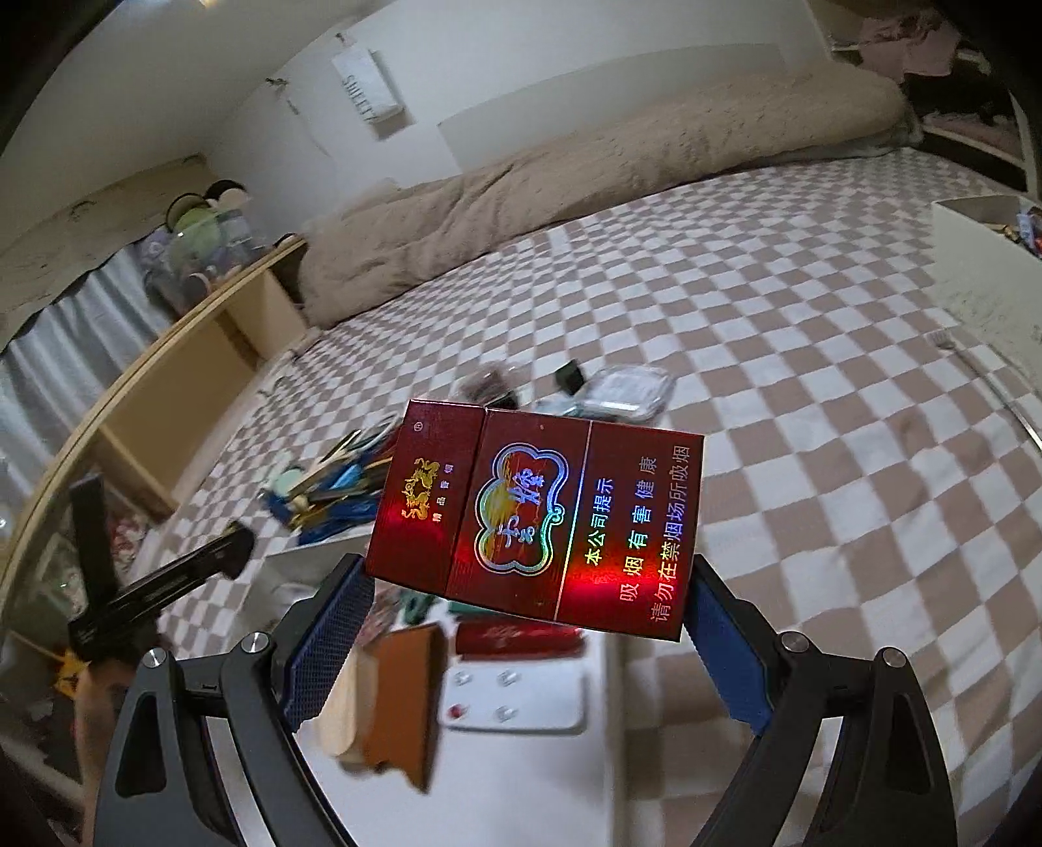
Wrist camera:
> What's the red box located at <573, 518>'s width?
~5.3 centimeters
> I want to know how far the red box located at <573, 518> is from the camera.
~10.0 centimeters
